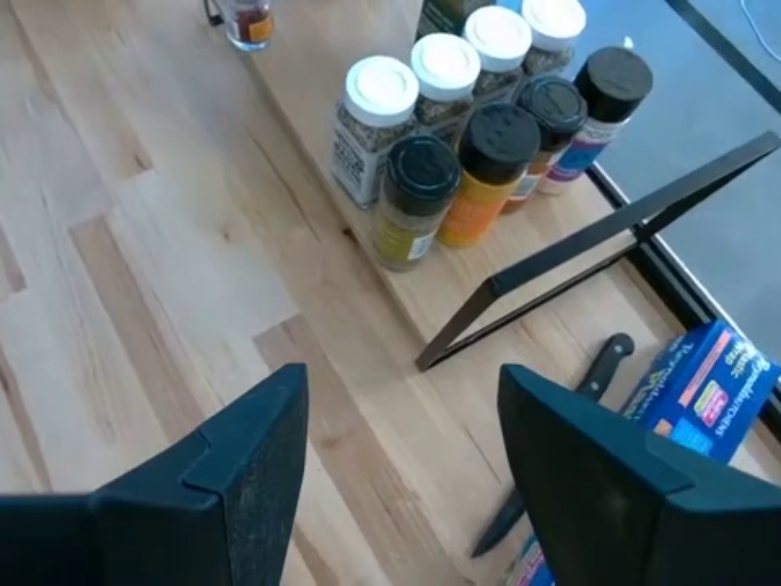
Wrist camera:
[request] What's the range from the camera to the black-handled knife at [619, 347] (inches)? Answer in a sentence.
[reply] The black-handled knife at [619, 347] lies at roughly 17 inches from the camera.
[request] What's the length of the vector from the jar at [423, 171] to the black-handled knife at [619, 347] (inches)? Answer in a sentence.
[reply] Measured point to point, the jar at [423, 171] and the black-handled knife at [619, 347] are 10 inches apart.
[request] The jar at [423, 171] is how far from the camera (inches)? Answer in a sentence.
[reply] The photo places the jar at [423, 171] at a depth of 12 inches.
